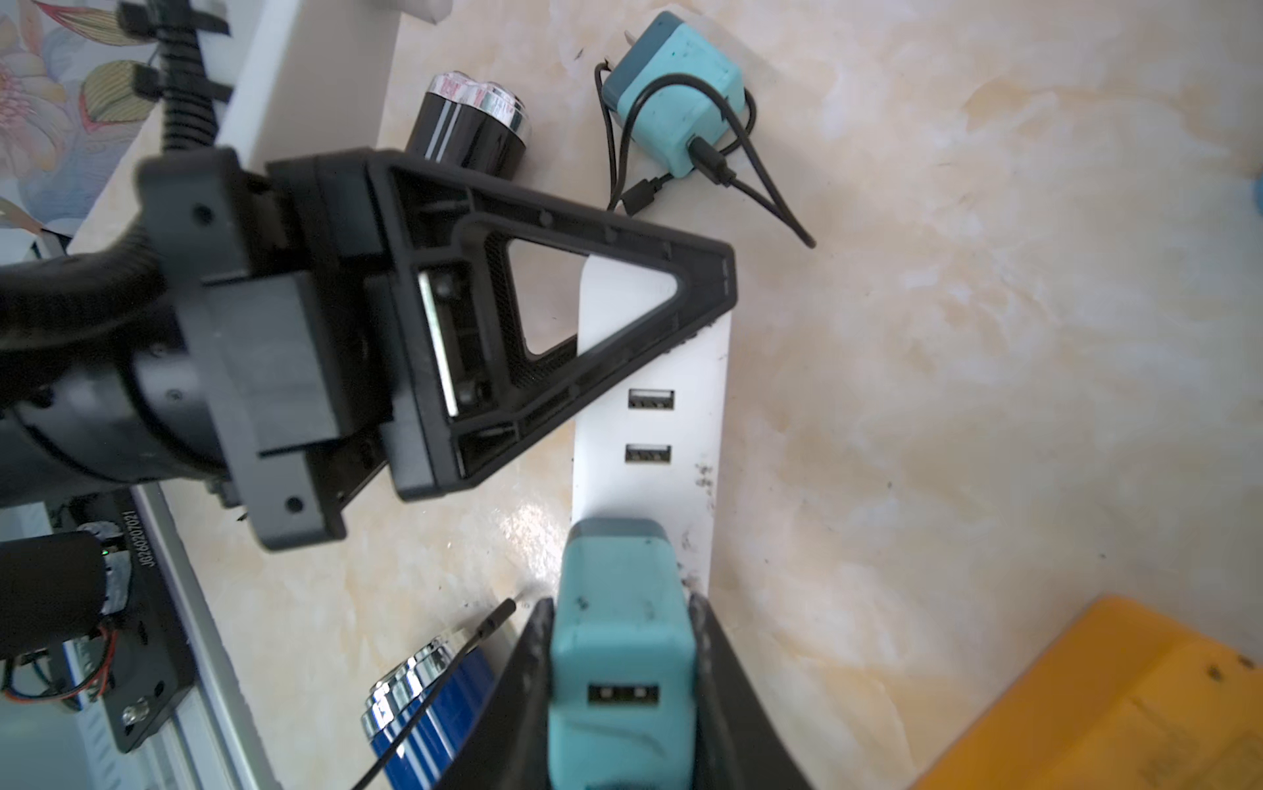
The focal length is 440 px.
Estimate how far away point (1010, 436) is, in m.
0.15
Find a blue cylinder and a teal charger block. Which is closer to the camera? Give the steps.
Blue cylinder: pixel (423, 758), depth ≈ 17.5 cm
Teal charger block: pixel (625, 646), depth ≈ 7.4 cm
Depths: 7.4 < 17.5
Closer: teal charger block
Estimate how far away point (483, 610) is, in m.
0.21
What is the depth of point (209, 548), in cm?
27.7
